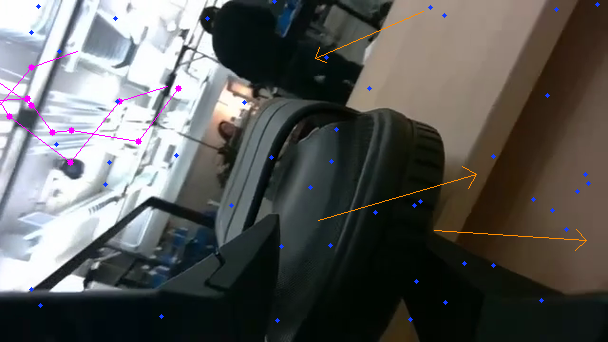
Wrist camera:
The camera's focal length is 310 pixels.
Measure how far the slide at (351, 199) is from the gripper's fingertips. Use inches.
1.1 in.

